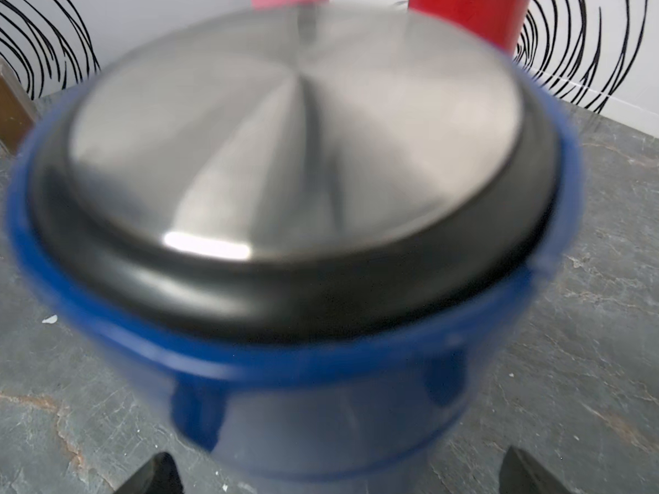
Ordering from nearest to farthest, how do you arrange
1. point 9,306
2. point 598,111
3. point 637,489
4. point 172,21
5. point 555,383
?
point 637,489 < point 555,383 < point 9,306 < point 598,111 < point 172,21

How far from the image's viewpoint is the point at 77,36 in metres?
0.573

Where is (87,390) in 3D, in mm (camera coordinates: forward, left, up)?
(255, 164, -91)

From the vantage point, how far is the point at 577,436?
218 mm

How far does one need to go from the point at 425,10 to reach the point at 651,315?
259 mm

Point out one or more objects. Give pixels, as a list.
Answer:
- blue thermos [299, 414]

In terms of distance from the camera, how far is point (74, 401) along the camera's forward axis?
9.89 inches

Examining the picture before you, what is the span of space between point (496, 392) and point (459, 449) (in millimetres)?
45

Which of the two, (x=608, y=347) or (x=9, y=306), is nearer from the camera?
(x=608, y=347)

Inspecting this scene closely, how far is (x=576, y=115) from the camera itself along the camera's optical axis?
1.420 ft

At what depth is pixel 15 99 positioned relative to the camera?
1.311 ft

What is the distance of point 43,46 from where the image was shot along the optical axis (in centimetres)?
55.4

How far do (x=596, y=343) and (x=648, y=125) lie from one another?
1.083 feet

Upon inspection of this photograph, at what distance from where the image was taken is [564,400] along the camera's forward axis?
232 mm

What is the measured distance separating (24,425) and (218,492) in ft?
0.455

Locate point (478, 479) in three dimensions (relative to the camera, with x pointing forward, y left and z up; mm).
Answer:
(207, -86, -125)

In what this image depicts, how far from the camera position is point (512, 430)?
22.2cm

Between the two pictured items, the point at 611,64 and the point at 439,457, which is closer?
the point at 439,457
